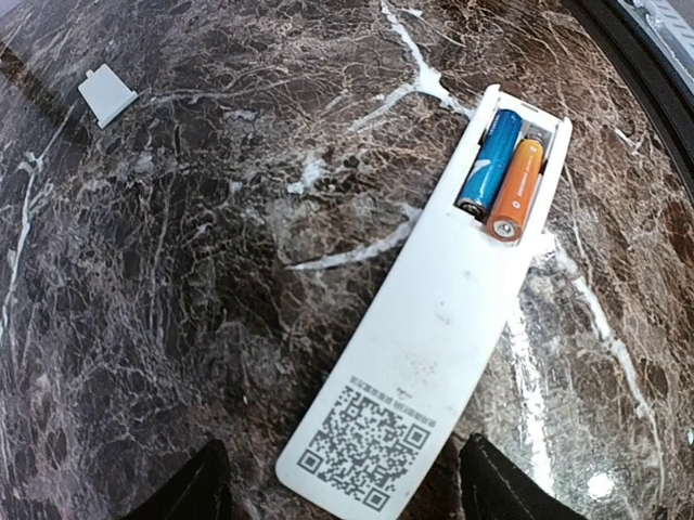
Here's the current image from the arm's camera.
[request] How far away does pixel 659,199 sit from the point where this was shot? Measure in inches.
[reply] 4.6
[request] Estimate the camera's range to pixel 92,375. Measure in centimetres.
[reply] 12.1
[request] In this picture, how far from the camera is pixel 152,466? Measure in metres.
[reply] 0.108
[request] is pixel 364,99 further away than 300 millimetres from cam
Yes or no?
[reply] no
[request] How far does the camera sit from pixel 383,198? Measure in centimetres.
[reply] 13.1
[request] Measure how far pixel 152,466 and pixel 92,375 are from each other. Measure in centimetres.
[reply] 4.4
